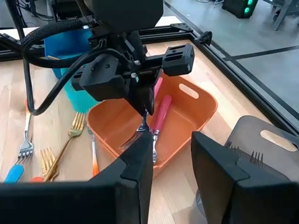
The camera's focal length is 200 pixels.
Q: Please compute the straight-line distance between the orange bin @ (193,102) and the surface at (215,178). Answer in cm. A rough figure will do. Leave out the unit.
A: 33
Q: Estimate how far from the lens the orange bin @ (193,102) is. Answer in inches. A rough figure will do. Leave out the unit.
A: 16
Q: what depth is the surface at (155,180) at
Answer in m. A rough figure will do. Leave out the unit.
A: 0.33
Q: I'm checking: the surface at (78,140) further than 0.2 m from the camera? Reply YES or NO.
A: YES
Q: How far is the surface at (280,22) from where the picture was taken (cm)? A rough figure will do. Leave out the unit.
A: 286
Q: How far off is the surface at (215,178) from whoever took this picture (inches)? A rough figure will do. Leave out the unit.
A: 3
